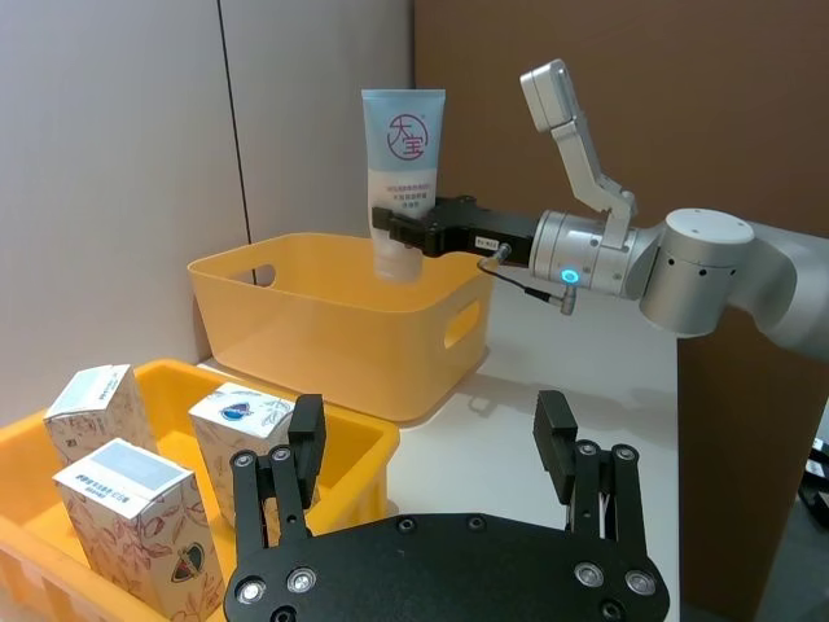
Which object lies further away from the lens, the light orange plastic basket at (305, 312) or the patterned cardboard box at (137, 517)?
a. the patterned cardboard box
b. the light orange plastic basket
b
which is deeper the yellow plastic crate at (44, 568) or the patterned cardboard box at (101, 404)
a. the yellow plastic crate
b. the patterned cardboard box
b
